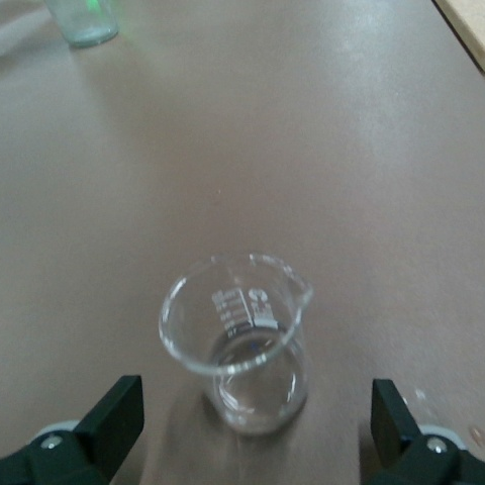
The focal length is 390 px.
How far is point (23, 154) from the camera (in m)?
0.330
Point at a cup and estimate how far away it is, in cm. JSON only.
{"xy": [230, 315], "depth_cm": 19.6}
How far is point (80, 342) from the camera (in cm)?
19.5
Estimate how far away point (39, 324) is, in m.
0.205
